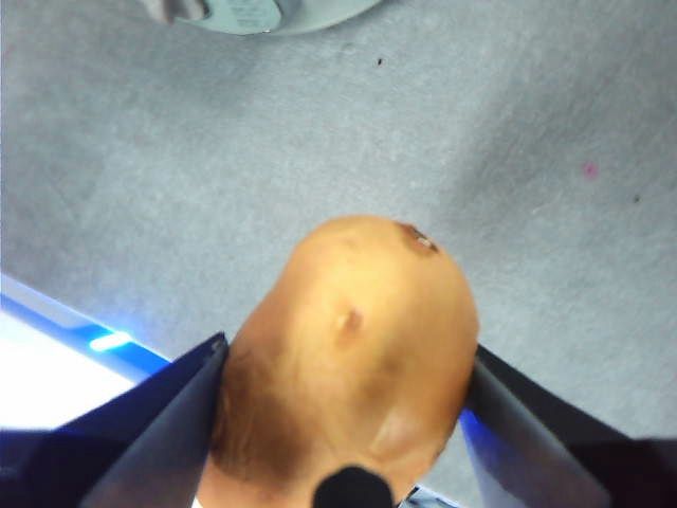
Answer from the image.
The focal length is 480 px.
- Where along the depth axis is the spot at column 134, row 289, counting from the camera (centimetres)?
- Around 35.3 cm.
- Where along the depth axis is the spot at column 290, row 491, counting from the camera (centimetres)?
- Around 9.0 cm.
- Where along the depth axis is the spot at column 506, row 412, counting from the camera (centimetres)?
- Around 10.0 cm.
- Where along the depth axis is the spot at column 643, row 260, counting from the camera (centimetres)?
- Around 33.3 cm.
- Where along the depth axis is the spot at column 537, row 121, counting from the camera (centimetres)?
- Around 32.8 cm.
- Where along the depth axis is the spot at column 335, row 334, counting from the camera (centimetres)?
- Around 9.2 cm.
